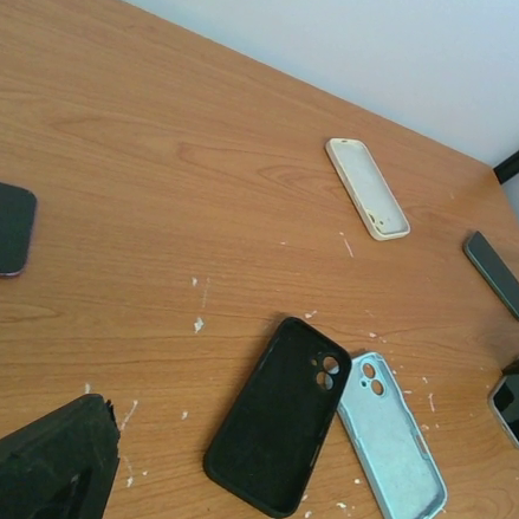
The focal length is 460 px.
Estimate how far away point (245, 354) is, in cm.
38.0
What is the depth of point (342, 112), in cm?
67.7
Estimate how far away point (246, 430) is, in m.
0.341
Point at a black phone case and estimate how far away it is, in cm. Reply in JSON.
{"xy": [261, 455], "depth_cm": 33.7}
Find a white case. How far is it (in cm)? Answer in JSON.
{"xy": [380, 211], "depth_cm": 59.8}
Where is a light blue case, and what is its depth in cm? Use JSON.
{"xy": [406, 481], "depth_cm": 41.2}
